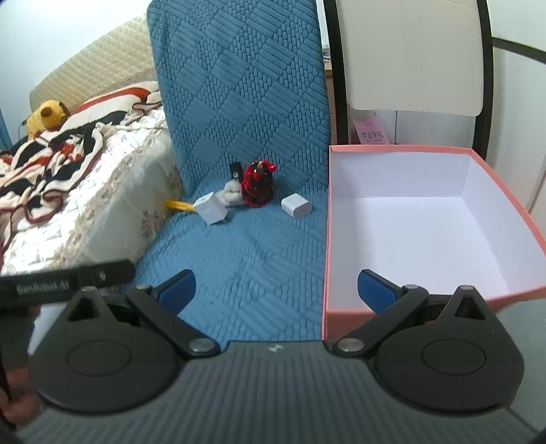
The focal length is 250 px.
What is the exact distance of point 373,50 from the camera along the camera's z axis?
345 millimetres

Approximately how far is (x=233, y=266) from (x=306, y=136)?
279 mm

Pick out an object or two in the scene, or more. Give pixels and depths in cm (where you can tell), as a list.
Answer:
- empty pink box [505, 184]
- smaller white charger [296, 206]: 47.1 cm

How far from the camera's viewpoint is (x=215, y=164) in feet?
1.806

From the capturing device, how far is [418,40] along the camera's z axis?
12.29 inches

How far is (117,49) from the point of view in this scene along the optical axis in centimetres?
97.3

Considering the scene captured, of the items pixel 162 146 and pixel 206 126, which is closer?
pixel 206 126

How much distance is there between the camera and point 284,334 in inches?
11.55

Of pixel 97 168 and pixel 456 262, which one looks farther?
pixel 97 168

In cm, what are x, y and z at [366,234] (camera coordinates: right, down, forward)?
(15.6, 3.9, 41.4)

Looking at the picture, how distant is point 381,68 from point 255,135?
28.4 centimetres

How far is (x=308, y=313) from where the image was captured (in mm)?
315

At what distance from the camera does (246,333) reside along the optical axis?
0.985 feet

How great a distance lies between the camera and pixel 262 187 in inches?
19.46

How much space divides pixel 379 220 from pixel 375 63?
28.8cm

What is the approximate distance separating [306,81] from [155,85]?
98.2cm

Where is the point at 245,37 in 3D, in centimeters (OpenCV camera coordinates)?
(-5.8, -32.4, 38.1)

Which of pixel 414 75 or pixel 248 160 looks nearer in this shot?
pixel 414 75
